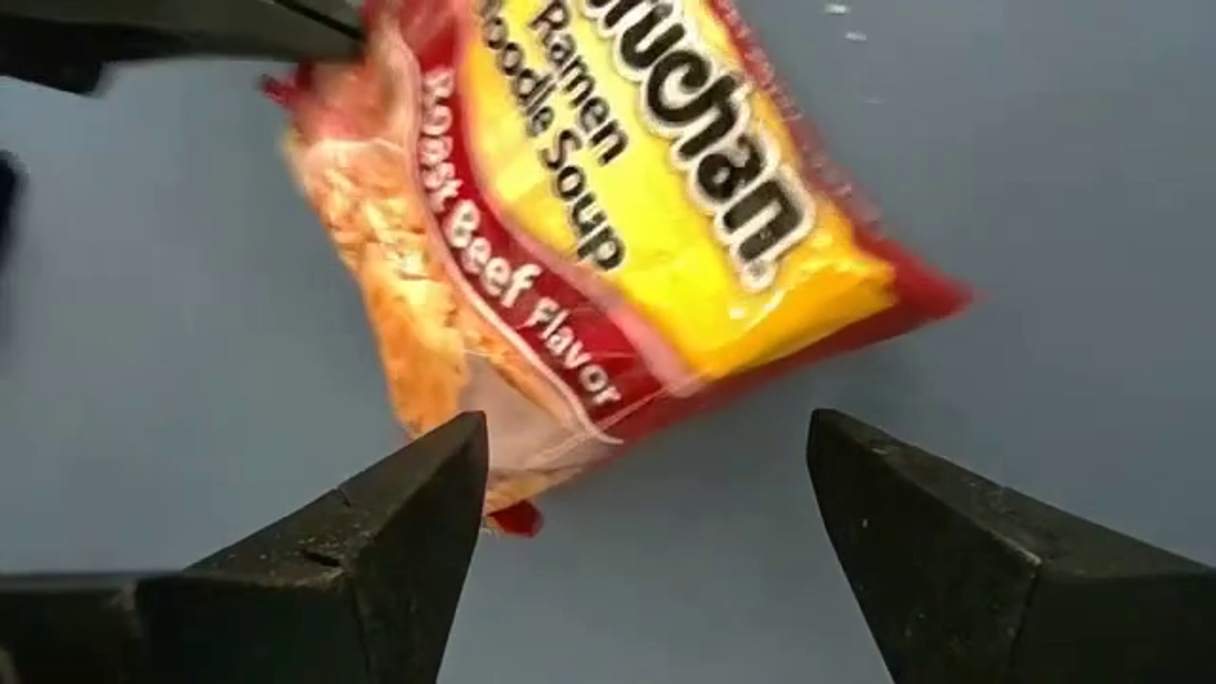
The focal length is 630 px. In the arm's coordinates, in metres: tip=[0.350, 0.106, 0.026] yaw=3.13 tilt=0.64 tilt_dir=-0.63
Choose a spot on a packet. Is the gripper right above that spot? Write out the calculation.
Packet: pixel (597, 219)
Where the gripper would land: (730, 427)
Error right in the image ≈ -0.010 m
Error up in the image ≈ 0.040 m
Image right, in the arm's axes = (cos(yaw), sin(yaw)) = (cos(3.13), sin(3.13)) = (-1.000, 0.012)
Image up, in the arm's axes = (-sin(yaw), cos(yaw)) = (-0.012, -1.000)
Move = error right × image right + error up × image up = -0.010 × (-1.000, 0.012) + 0.040 × (-0.012, -1.000) = (0.010, -0.040) m
Target = tip + move = (0.350, 0.106) + (0.010, -0.040) = (0.360, 0.066) m
Distance to move = √(0.010² + (-0.040)²) = 0.041 m
Lined up (within 0.02 m)? 0.041 ≥ 0.02, so no
